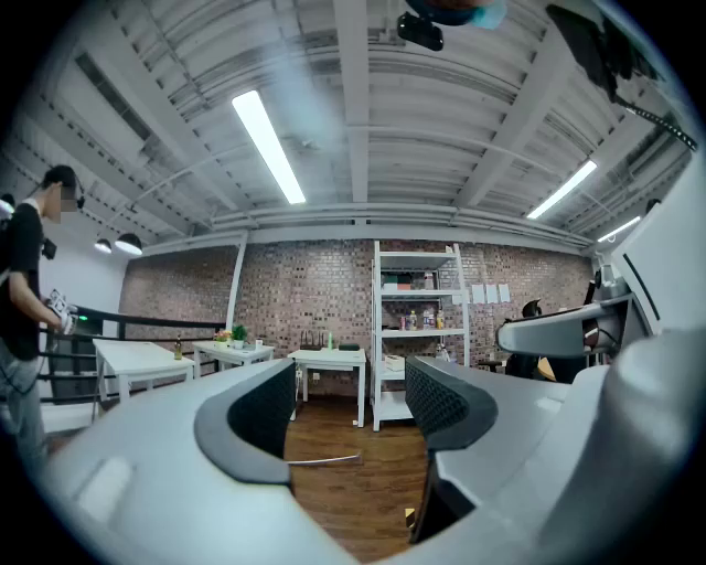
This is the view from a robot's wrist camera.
For the spot at pixel column 341, row 153 versus the spot at pixel column 337, row 190, closer to the camera is the spot at pixel column 341, row 153.
Measured from the camera, the closer of the spot at pixel column 387, row 257 and the spot at pixel column 226, row 217 is the spot at pixel column 387, row 257.
In the depth comparison of the spot at pixel column 480, row 281 and the spot at pixel column 413, row 334, the closer one is the spot at pixel column 413, row 334.
